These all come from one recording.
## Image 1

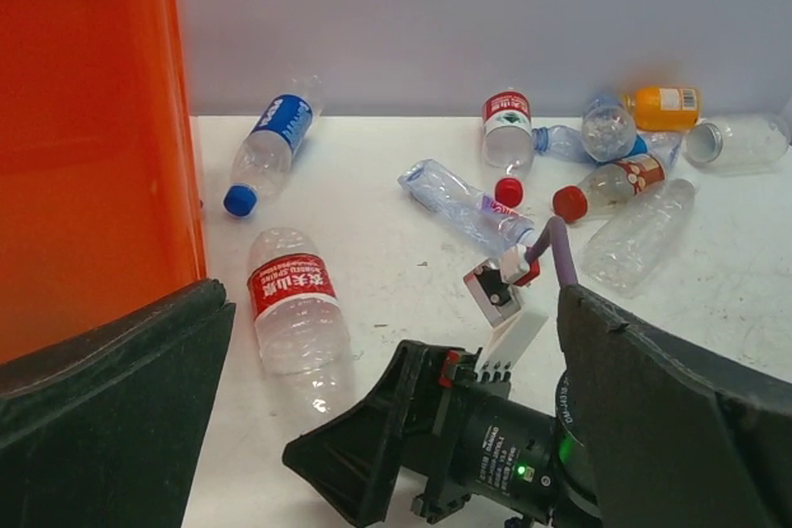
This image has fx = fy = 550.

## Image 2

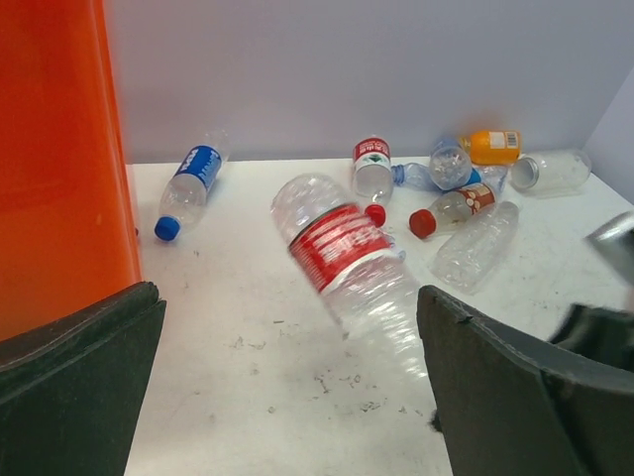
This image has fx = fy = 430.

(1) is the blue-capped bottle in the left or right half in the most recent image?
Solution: Left
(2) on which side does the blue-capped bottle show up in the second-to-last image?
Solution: Left
